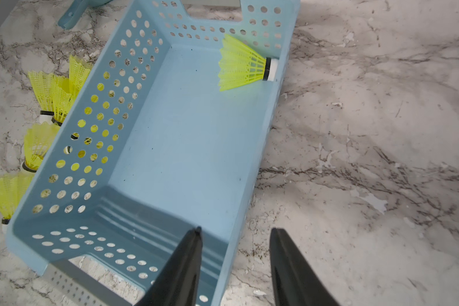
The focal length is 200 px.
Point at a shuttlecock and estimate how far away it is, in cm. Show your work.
Location: (37, 140)
Edges: (23, 168), (47, 122)
Span in the image = √((47 − 23)² + (168 − 122)²) = 52 px
Actual span ≈ 7.1 cm
Distance = focal length × actual span / span in the image = 200 × 7.1 / 52 = 27.3 cm
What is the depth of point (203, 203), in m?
0.230
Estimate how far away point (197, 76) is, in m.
0.286
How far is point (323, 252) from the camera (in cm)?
19.0
